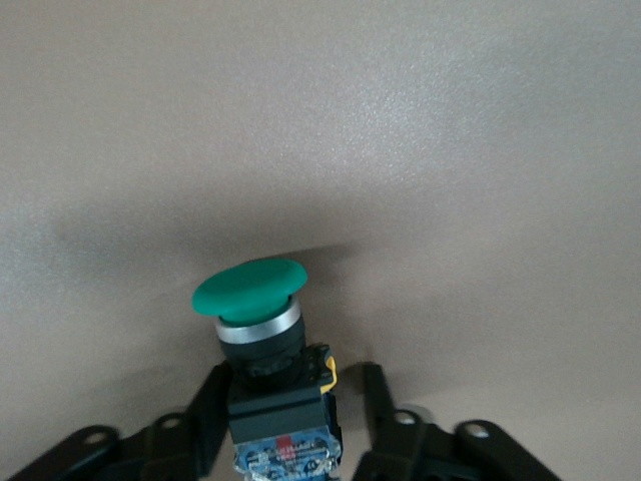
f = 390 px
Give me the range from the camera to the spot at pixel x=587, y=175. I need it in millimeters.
I'd say 145 mm.
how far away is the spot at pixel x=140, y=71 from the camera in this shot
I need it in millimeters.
I'd say 135 mm.
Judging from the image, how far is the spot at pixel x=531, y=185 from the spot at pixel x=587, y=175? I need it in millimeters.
My estimate is 22 mm.
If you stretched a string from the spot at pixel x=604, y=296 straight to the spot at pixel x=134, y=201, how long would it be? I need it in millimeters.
About 186 mm apart.
